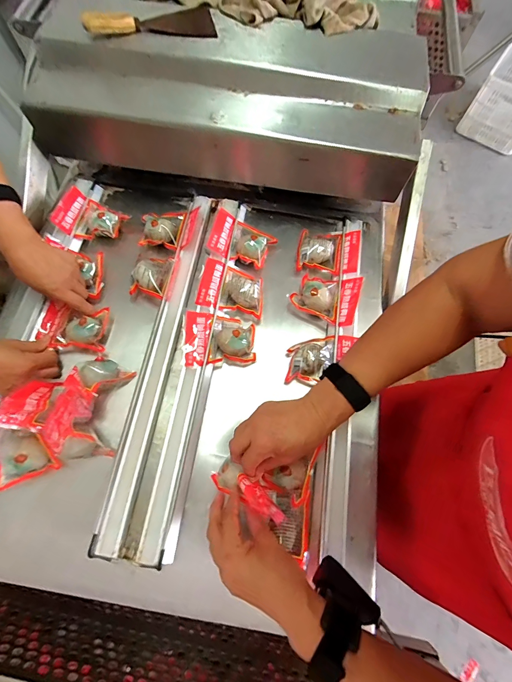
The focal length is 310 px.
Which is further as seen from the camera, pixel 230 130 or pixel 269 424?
pixel 230 130

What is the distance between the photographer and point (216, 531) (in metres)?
0.371

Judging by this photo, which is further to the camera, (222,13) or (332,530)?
(222,13)

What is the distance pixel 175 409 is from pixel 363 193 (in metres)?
0.498

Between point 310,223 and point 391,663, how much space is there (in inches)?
24.42

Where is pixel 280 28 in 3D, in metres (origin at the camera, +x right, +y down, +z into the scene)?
(0.043, -0.540, 0.527)

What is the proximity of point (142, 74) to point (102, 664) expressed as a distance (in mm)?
918

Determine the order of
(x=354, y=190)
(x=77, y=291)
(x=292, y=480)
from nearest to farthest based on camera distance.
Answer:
(x=292, y=480), (x=77, y=291), (x=354, y=190)

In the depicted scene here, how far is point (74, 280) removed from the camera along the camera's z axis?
1.552 feet

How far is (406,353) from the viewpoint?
33.6 cm

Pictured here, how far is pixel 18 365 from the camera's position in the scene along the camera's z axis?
0.431m

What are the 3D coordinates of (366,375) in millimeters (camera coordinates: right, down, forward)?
(126, 40, 349)

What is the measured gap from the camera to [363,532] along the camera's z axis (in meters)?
0.440

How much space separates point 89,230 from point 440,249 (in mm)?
1522

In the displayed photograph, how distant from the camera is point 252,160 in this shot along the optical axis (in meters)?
0.530

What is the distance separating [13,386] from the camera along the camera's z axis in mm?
436

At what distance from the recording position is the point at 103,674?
41.9 cm

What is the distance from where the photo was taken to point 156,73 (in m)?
0.513

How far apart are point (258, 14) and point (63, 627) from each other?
106.3 centimetres

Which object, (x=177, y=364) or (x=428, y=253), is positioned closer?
(x=177, y=364)

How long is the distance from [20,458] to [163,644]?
0.387 metres

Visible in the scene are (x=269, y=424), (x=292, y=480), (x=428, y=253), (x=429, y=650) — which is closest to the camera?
(x=269, y=424)

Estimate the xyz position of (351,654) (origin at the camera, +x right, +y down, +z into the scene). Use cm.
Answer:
(8.6, 28.3, 27.5)
